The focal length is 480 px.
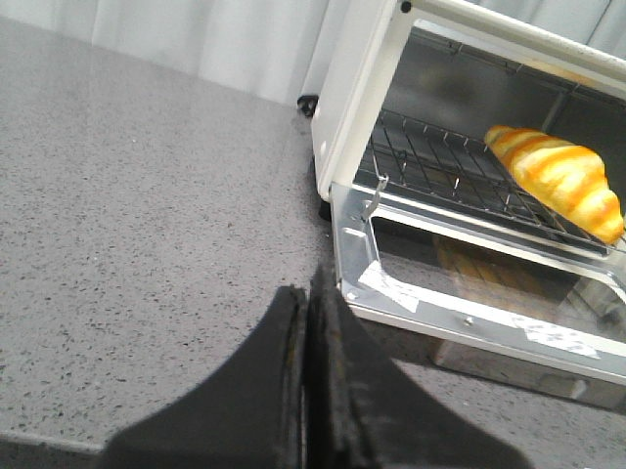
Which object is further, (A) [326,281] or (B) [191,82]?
(B) [191,82]

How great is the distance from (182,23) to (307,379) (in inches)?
27.52

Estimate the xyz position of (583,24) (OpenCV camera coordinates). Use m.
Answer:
(0.409, -0.285, 0.733)

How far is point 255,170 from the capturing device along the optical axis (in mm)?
491

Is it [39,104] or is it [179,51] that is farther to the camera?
[179,51]

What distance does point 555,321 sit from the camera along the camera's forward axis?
39.9 cm

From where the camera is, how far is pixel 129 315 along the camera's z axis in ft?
0.85

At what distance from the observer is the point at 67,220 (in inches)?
12.44

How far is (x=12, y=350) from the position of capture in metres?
0.22

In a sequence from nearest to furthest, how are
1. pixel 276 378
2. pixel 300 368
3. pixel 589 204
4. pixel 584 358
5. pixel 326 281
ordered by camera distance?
1. pixel 276 378
2. pixel 300 368
3. pixel 326 281
4. pixel 584 358
5. pixel 589 204

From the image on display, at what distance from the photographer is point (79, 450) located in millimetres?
187

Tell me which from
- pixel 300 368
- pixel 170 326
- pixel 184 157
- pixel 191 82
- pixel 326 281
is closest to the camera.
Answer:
pixel 300 368

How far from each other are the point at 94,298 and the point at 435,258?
28.6 centimetres

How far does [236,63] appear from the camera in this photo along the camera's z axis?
2.403 ft

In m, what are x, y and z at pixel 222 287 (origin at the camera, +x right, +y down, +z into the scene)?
(-0.058, 0.047, 0.303)

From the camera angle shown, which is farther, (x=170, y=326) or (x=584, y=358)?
(x=584, y=358)

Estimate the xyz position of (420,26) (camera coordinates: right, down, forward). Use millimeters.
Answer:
(79, -139, 360)

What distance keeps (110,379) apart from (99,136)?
0.29 metres

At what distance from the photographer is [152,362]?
235 millimetres

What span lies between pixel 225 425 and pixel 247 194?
38.0 centimetres

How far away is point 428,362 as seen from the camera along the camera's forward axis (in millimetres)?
302

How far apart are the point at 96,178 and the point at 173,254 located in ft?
0.36

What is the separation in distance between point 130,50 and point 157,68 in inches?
1.87
